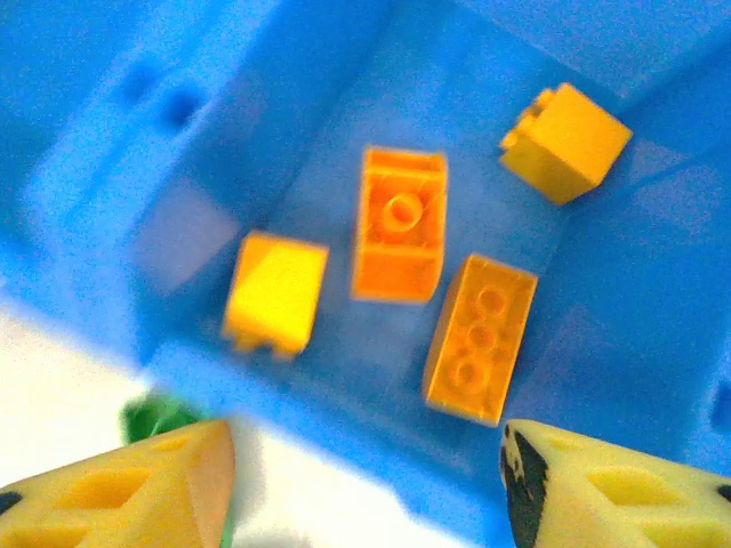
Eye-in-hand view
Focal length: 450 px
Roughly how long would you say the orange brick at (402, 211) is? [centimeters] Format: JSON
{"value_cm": 6.0}
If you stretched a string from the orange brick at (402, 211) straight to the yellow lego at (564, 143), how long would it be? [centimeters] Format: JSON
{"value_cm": 8.3}
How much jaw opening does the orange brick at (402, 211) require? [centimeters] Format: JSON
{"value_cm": 3.3}
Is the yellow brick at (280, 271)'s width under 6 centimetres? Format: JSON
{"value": true}
